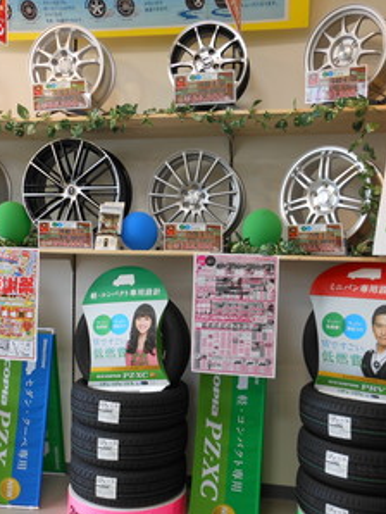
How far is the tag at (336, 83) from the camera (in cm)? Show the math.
Edge pixels: (304, 89), (367, 81)
Actual span ≈ 26.1 cm
Span in pixels = √((367 − 304)² + (89 − 81)²) = 64 px
Focal length ≈ 560 px
Distance from the camera = focal length × actual span / span in pixels = 560 × 26.1 / 64 = 228.4 cm
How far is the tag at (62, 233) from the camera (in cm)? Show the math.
Edge pixels: (37, 234), (93, 235)
Actual span ≈ 25.4 cm
Span in pixels = √((93 − 37)² + (235 − 234)²) = 56 px
Distance from the camera = focal length × actual span / span in pixels = 560 × 25.4 / 56 = 254.0 cm
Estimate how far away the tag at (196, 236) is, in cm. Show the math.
Edge pixels: (162, 236), (222, 238)
Actual span ≈ 26.1 cm
Span in pixels = √((222 − 162)² + (238 − 236)²) = 60 px
Distance from the camera = focal length × actual span / span in pixels = 560 × 26.1 / 60 = 243.6 cm
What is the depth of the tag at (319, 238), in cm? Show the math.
Edge pixels: (286, 239), (344, 239)
Actual span ≈ 26.2 cm
Span in pixels = 344 − 286 = 58 px
Distance from the camera = focal length × actual span / span in pixels = 560 × 26.2 / 58 = 253.0 cm
